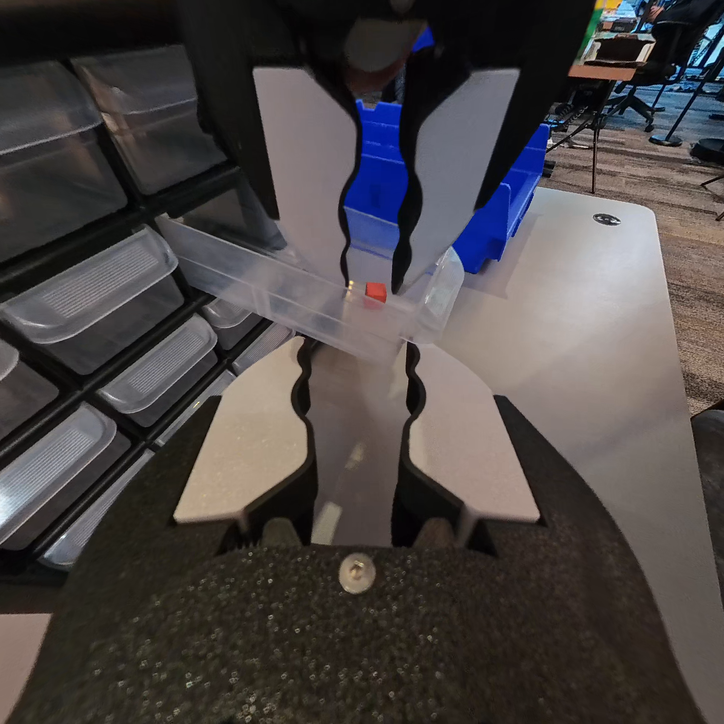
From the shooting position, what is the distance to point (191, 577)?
0.159 ft

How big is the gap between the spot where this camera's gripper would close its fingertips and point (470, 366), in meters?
0.161

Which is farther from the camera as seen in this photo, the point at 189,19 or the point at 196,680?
the point at 189,19

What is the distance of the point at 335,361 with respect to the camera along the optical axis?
274mm

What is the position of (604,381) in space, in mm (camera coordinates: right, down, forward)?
(207, 17, 259)

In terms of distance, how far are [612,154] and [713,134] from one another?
4.141ft

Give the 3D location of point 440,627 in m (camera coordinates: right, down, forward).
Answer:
(0.011, 0.038, 0.043)

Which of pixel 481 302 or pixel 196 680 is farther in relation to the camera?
pixel 481 302

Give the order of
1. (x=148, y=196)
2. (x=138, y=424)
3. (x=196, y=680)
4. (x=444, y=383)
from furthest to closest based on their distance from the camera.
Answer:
(x=138, y=424) → (x=148, y=196) → (x=444, y=383) → (x=196, y=680)

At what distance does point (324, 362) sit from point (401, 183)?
0.676ft

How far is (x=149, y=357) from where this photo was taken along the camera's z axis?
141 millimetres

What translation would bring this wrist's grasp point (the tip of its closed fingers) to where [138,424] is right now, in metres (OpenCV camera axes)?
(-0.112, 0.041, 0.010)

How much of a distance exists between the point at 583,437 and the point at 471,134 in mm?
228

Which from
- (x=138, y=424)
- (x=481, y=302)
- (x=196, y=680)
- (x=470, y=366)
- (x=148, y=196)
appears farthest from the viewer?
(x=481, y=302)

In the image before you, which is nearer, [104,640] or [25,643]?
[104,640]

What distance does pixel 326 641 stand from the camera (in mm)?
42

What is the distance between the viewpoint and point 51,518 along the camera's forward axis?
0.424 feet

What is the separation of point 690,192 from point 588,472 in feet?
10.004

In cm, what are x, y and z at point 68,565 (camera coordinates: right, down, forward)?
(-12.9, 8.9, 13.3)

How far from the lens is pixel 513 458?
73 mm

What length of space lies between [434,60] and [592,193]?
2.704 m

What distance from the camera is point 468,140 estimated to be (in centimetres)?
9.2

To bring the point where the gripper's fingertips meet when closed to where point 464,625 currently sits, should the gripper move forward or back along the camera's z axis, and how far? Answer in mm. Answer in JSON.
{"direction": "back", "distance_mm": 100}

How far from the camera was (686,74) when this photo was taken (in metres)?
3.704

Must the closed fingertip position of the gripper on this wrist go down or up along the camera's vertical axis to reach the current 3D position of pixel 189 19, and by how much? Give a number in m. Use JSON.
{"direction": "up", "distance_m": 0.064}

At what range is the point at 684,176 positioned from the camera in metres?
2.234

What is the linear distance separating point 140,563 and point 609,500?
255 mm
